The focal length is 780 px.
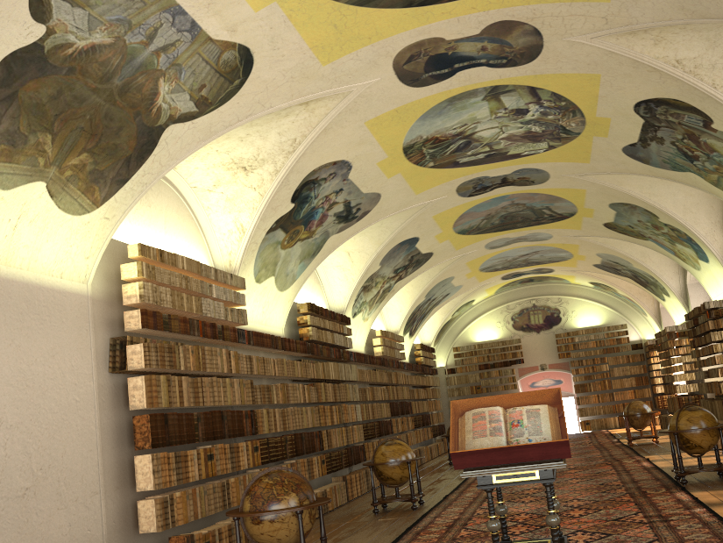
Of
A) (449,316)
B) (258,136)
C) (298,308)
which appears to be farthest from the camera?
(449,316)

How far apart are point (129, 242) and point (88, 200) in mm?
1984

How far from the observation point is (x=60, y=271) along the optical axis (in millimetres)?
10306

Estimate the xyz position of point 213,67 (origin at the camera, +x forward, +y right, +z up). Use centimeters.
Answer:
(1055, -199, 273)

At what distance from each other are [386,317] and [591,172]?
12833mm

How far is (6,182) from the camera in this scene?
901 cm

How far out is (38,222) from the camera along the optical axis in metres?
9.70

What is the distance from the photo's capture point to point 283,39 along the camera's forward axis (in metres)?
10.8

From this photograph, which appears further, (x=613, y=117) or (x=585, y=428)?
(x=585, y=428)

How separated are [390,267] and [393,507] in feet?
30.9

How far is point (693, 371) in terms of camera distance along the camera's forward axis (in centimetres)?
2857

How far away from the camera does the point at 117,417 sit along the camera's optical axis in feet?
36.8

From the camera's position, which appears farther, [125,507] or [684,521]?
[125,507]

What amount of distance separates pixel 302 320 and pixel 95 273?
8052 millimetres

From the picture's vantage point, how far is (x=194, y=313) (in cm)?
1278

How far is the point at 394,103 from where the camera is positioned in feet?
45.9

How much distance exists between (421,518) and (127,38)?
9.17m

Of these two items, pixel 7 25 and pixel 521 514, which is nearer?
pixel 7 25

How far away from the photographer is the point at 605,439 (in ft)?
93.4

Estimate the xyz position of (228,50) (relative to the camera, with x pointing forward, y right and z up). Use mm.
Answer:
(10409, -1761, 2919)

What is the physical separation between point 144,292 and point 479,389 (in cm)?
2880

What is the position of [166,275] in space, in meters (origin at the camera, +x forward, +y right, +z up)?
(12.05, -3.00, -0.06)

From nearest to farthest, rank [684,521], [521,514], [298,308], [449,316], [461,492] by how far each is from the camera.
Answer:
1. [684,521]
2. [521,514]
3. [461,492]
4. [298,308]
5. [449,316]
